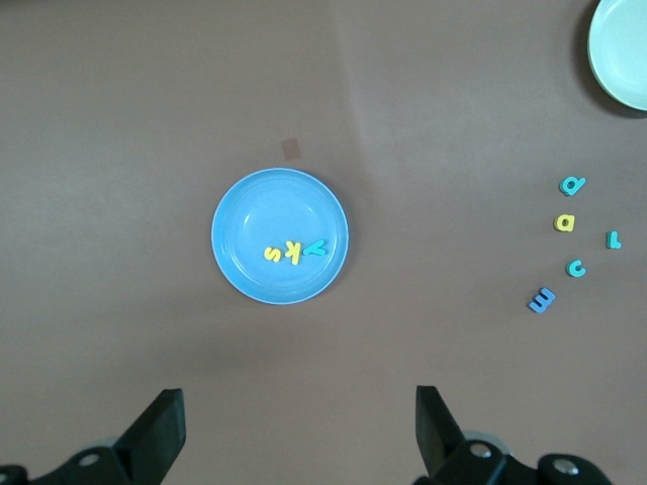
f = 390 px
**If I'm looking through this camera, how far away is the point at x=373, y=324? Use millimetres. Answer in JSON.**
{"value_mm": 603}

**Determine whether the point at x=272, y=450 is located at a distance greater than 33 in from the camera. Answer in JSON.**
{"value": false}

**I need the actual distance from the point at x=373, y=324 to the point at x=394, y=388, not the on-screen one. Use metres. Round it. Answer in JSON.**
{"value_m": 0.11}

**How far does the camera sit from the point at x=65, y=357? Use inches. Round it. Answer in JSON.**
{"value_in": 24}

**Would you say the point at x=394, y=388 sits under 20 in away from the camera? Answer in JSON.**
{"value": false}

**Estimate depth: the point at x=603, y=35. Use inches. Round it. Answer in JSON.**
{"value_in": 21}

